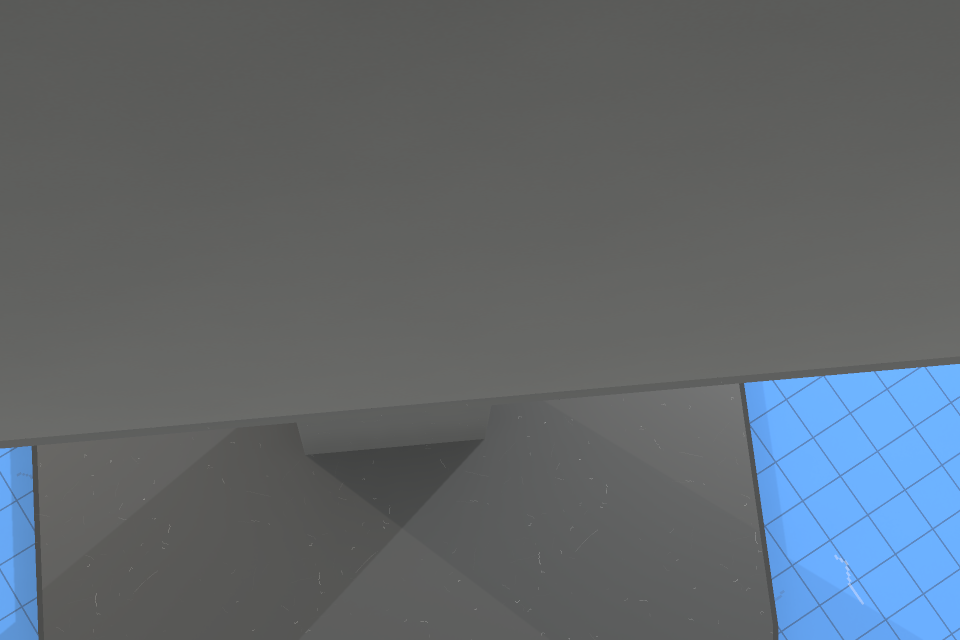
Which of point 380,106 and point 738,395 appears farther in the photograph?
point 738,395

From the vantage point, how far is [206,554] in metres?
0.551

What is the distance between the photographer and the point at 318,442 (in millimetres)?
545

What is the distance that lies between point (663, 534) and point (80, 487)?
177 mm

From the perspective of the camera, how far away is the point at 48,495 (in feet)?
1.819

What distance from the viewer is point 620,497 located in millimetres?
561

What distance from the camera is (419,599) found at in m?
0.550

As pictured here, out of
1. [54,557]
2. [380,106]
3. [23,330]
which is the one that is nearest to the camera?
[380,106]

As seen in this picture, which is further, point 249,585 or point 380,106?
point 249,585

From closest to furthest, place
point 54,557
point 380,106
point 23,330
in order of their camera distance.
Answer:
point 380,106, point 23,330, point 54,557

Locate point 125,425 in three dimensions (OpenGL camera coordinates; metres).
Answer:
(-0.088, -0.026, -0.455)

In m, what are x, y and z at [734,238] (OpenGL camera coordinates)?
(0.049, 0.016, -0.354)

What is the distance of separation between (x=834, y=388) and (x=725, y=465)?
0.155 feet

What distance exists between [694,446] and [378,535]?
0.330ft

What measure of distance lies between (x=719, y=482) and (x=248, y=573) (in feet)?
0.477

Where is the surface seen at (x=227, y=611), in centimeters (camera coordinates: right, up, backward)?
(-7.5, -8.7, -54.7)

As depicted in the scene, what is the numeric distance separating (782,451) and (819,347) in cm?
13.4

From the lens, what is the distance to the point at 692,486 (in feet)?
1.846

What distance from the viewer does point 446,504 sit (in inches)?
21.98

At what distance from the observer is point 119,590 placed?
547 millimetres

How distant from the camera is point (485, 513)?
55.8 centimetres

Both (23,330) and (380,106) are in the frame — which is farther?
(23,330)
